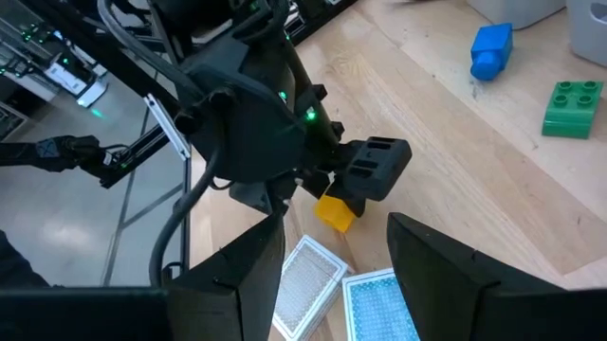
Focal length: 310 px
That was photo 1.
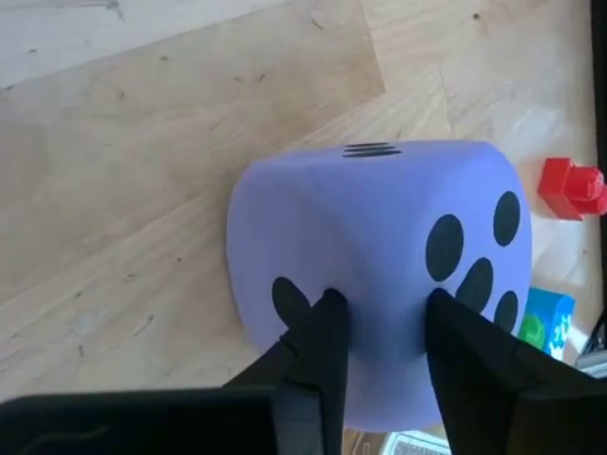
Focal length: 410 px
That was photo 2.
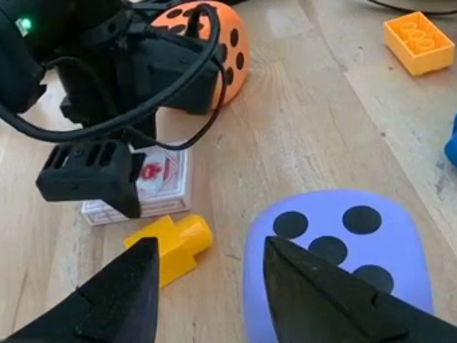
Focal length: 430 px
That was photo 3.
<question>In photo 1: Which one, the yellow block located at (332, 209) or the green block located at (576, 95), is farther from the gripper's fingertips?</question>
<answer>The green block.</answer>
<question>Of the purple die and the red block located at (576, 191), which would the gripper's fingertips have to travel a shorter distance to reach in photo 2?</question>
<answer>The purple die.</answer>
